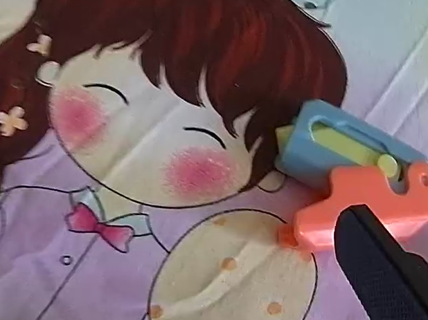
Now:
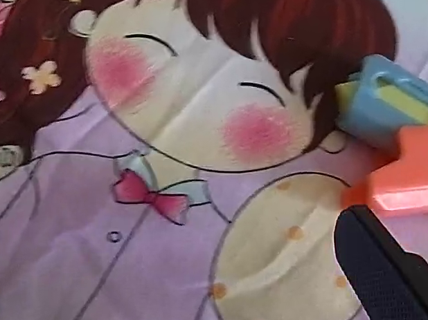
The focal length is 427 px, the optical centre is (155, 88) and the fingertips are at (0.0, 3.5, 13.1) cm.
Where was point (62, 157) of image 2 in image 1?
[26, 191]
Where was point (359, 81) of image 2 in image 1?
[294, 126]
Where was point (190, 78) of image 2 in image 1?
[139, 123]
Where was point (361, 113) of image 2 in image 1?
[296, 156]
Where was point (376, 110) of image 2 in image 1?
[311, 152]
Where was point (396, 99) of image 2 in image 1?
[333, 141]
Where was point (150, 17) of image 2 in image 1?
[108, 68]
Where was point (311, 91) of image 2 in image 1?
[253, 134]
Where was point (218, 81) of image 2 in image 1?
[164, 126]
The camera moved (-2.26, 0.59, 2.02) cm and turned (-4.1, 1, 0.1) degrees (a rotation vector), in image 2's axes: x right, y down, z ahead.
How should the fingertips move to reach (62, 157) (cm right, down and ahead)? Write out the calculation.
Match in image 1: (26, 191)
Lens distortion: too large to triangulate
Depth ≈ 14.1 cm
Right of the camera = (x - centre x) * depth / focal length = (62 - 155) * 14.1 / 427 = -3.1 cm
Down from the camera = (y - centre y) * depth / focal length = (157 - 88) * 14.1 / 427 = 2.3 cm
From the fingertips = (right, down, depth) - fingertips = (-3.1, 2.3, 14.1) - (0.0, 3.5, 13.1) = (-3.1, -1.2, 1.0) cm
Would closing now pinch that exact spot? maybe
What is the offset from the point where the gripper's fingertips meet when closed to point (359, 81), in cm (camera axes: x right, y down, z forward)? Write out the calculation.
Match in image 1: (294, 126)
Lens distortion: too large to triangulate
Depth ≈ 14.6 cm
Right of the camera ≈ 7.6 cm
Down from the camera ≈ -0.3 cm
From the fingertips = (right, down, depth) - fingertips = (7.6, -0.3, 14.6) - (0.0, 3.5, 13.1) = (7.6, -3.8, 1.5) cm
Would closing now pinch that exact spot? no
